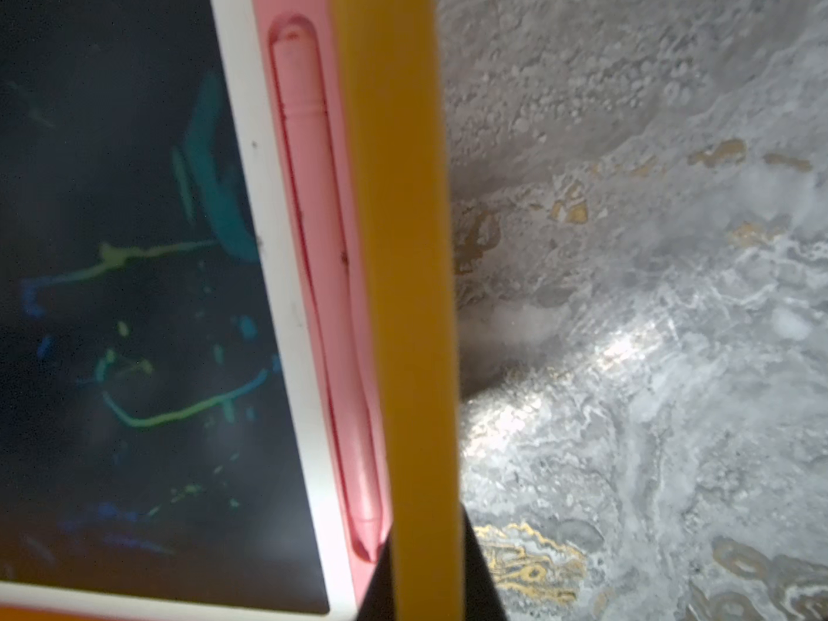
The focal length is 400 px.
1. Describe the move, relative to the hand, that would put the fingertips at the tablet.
I'd say 9.0 centimetres to the left, 0.5 centimetres up and 1.7 centimetres forward.
